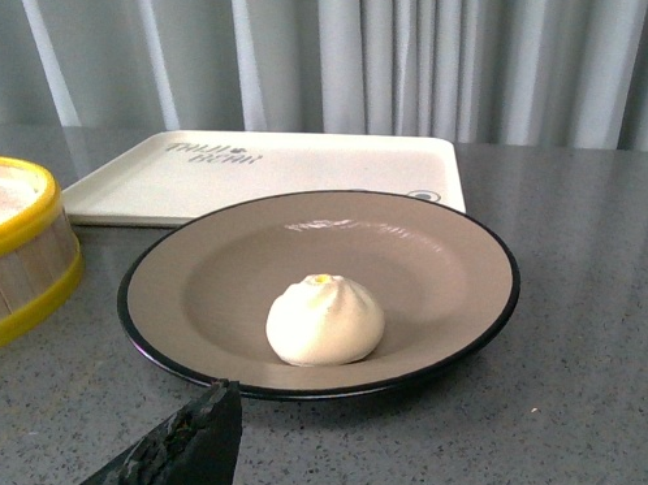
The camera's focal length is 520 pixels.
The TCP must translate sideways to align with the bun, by 0.042 m left.
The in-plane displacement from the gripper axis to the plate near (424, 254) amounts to 0.009 m right and 0.094 m down.
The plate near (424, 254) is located 0.259 m from the end effector's fingertips.
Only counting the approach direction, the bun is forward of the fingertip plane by 0.120 m.
